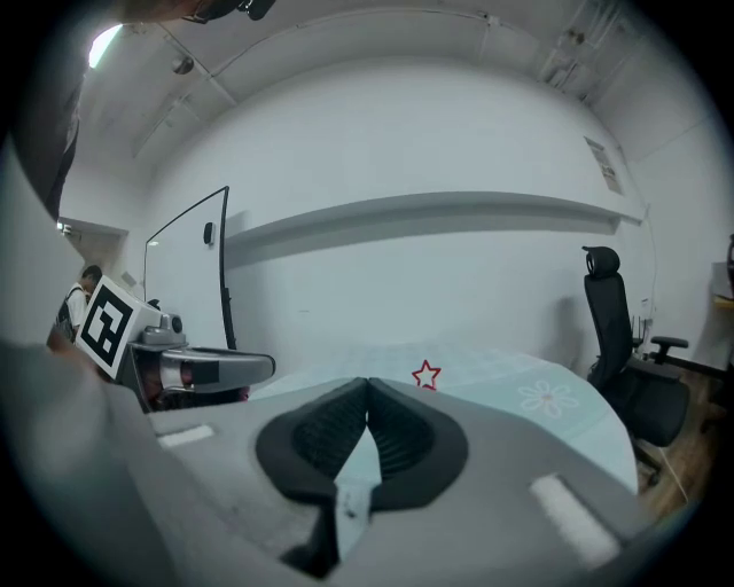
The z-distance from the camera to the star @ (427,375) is 22 cm.
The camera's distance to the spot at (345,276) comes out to 93 cm.
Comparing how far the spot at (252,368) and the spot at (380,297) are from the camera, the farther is the spot at (380,297).
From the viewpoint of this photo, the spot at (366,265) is 92 cm away.
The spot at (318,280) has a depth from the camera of 95 cm.
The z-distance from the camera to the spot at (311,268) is 95 cm.
